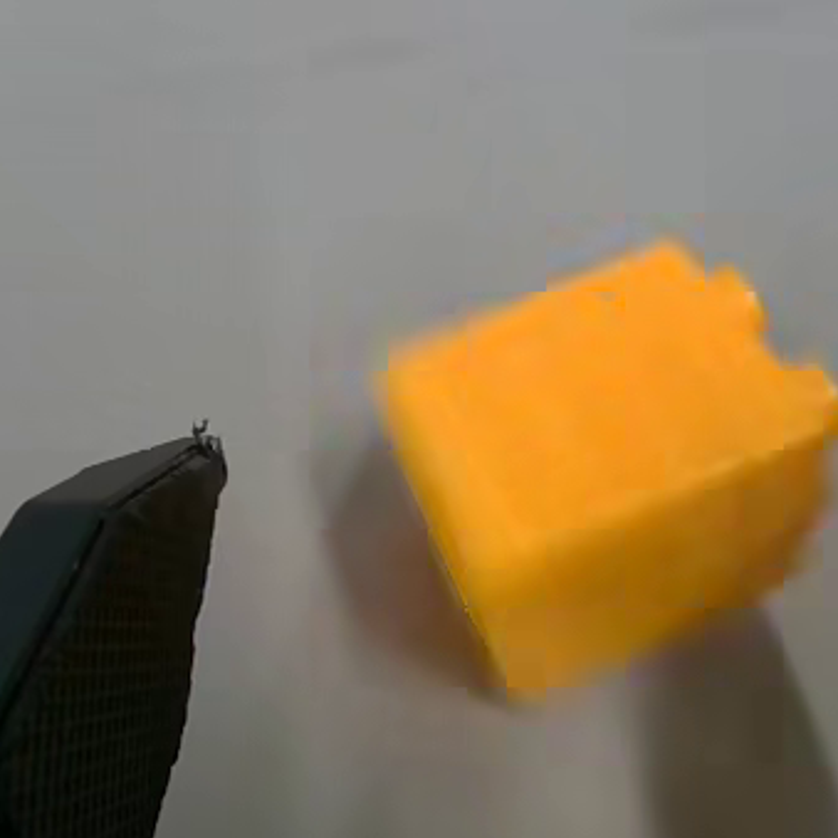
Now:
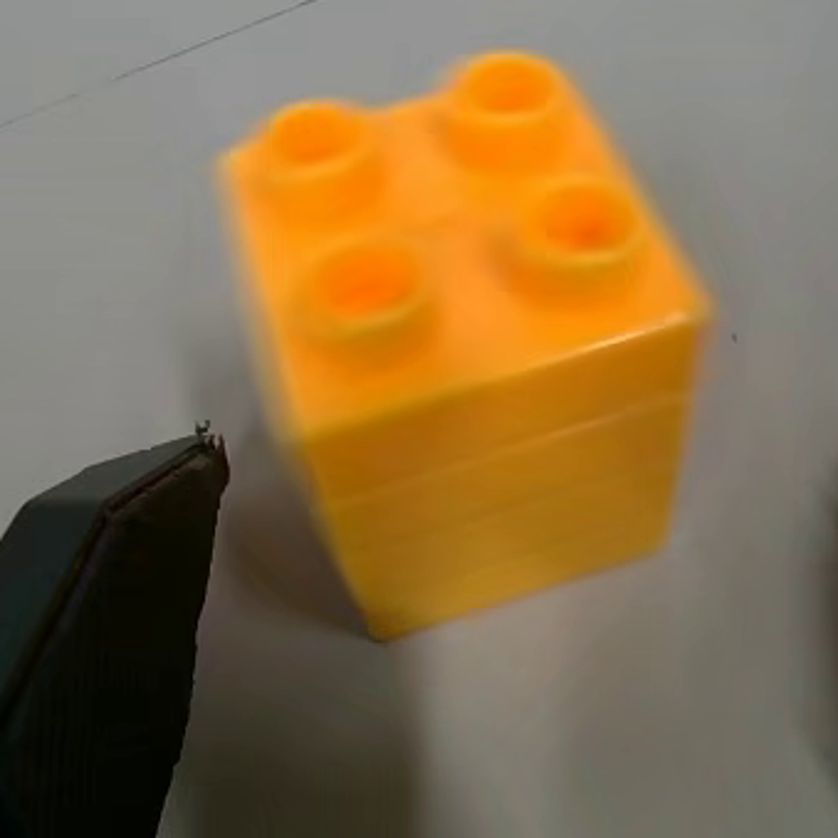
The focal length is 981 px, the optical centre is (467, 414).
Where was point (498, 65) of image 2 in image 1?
moved
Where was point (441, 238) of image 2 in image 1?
moved
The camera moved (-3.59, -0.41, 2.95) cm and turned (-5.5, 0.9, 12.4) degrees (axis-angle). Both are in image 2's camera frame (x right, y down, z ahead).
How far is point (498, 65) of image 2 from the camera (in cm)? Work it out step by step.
In image 1: it moved, so can't triangulate
Depth ≈ 8.9 cm
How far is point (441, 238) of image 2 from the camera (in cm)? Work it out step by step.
In image 1: it moved, so can't triangulate
Depth ≈ 8.0 cm
